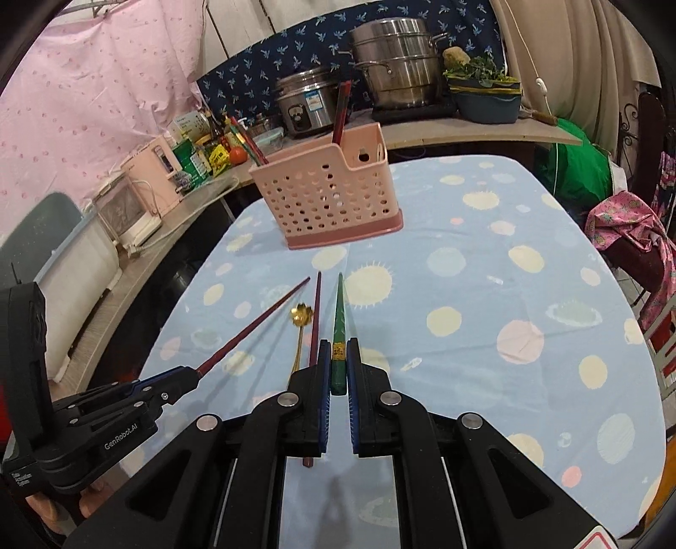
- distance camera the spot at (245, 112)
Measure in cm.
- 106.7 centimeters
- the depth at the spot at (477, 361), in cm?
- 19.7 centimeters
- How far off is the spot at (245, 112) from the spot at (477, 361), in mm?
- 1418 millimeters
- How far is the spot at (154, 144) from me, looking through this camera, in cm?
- 58.2 centimeters
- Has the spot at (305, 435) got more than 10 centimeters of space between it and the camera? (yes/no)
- no
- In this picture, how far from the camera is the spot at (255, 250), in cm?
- 45.2 centimeters
